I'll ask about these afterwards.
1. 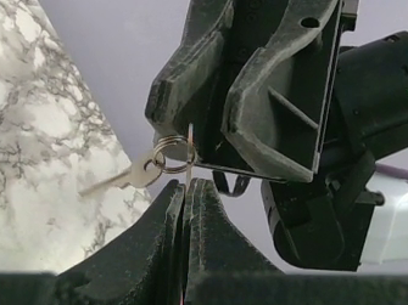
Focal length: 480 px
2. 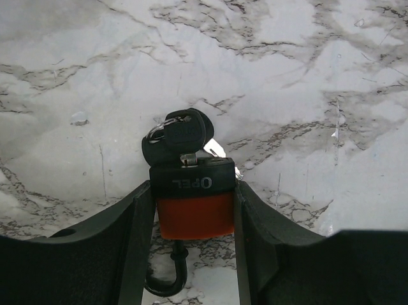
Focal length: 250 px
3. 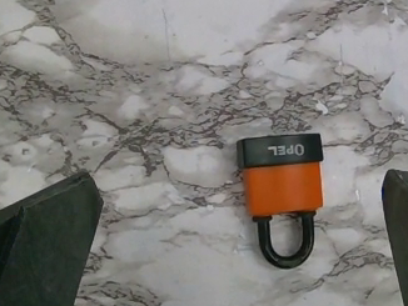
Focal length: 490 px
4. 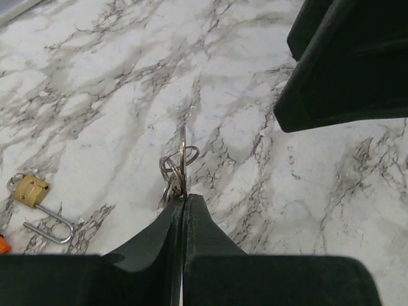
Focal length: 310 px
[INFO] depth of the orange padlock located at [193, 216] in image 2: 133 mm
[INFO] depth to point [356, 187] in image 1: 307 mm
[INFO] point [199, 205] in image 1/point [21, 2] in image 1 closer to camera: point [199, 205] in image 1
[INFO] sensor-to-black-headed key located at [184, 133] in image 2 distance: 132 mm
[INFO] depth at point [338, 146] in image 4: 359 mm
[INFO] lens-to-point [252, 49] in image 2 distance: 153 mm
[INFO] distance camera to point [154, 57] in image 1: 654 mm
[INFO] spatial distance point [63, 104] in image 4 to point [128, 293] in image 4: 387 mm
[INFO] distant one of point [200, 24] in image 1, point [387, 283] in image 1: point [200, 24] in image 1
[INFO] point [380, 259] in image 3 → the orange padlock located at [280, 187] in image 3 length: 82 mm
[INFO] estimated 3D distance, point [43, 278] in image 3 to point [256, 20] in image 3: 219 mm
